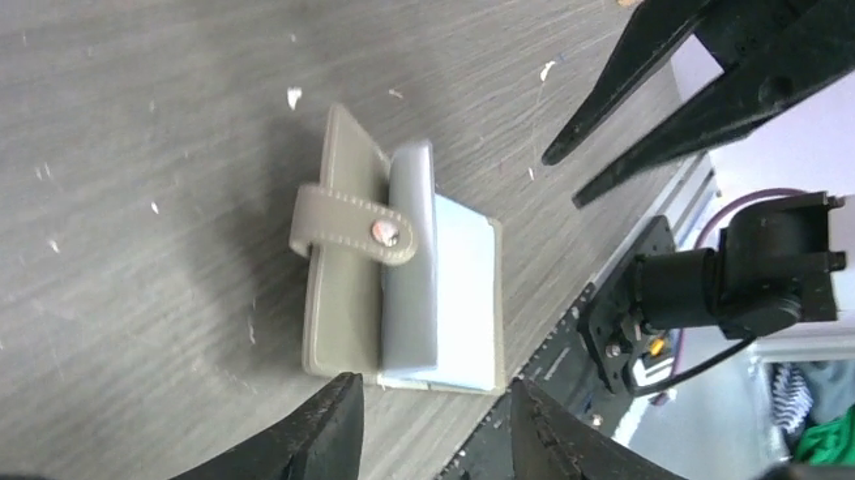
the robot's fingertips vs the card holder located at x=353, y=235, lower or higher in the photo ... Lower.
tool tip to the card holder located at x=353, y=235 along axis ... 0.060 m.
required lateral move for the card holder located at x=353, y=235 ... Left.
